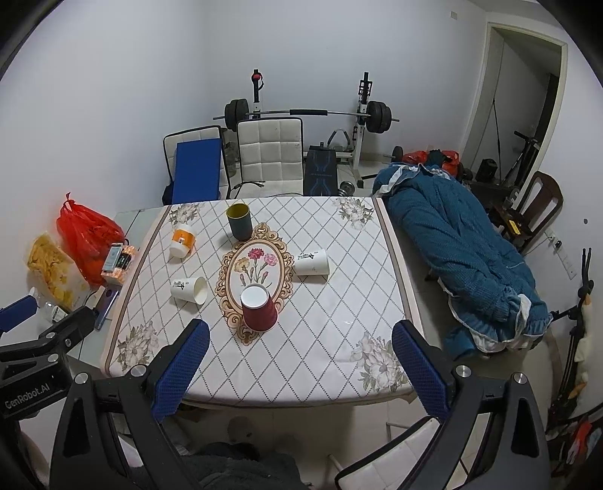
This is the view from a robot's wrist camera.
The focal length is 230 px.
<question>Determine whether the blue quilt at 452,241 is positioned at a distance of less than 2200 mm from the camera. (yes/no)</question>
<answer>yes</answer>
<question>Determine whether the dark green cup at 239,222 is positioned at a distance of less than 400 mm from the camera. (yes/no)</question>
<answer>no</answer>
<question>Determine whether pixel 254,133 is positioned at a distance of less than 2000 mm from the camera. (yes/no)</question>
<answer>yes</answer>
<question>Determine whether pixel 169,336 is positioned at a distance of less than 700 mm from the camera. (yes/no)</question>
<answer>yes</answer>
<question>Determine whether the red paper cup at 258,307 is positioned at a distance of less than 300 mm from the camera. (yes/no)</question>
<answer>no</answer>
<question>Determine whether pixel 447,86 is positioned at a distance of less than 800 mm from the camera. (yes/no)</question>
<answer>no</answer>
